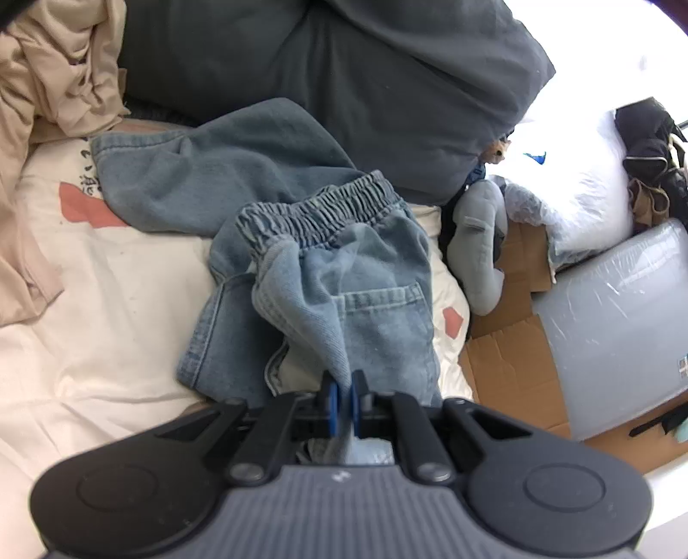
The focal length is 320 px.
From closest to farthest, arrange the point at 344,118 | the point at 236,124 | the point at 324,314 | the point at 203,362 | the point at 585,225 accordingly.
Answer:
1. the point at 324,314
2. the point at 203,362
3. the point at 236,124
4. the point at 344,118
5. the point at 585,225

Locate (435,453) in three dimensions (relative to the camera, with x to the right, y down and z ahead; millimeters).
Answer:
(20, 37, 61)

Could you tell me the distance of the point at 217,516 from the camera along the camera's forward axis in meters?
0.042

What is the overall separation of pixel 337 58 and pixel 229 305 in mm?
311

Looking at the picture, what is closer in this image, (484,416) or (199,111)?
(484,416)

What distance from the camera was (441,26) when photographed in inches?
10.60

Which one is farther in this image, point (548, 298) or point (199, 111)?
point (548, 298)

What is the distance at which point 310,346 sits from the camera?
0.412 feet

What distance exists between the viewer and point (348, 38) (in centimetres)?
27.8

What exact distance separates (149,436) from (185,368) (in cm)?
11.5

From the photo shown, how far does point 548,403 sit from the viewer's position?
56.4 cm

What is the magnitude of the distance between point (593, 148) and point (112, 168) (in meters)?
0.855

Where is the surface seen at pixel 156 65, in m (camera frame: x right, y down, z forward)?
(-0.198, -0.235, 0.222)

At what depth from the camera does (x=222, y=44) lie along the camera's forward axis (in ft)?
0.769

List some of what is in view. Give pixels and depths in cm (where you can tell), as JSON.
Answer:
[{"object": "sheet", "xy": [86, 172], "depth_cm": 17.0}, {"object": "grey wrapped block", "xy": [683, 366]}]

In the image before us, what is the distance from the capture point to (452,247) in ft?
1.769

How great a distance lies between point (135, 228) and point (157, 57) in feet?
0.658

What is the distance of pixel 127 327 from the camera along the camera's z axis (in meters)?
0.155
